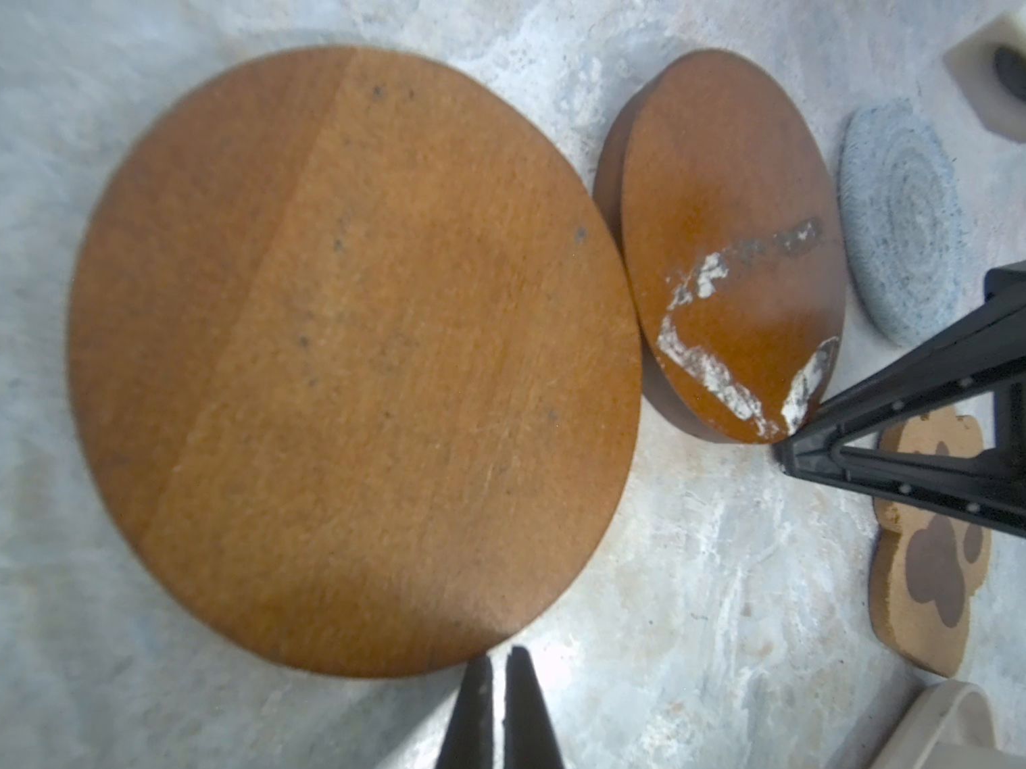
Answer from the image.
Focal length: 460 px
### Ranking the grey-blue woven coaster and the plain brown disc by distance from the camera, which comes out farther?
The grey-blue woven coaster.

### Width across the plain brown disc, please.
10.8 cm.

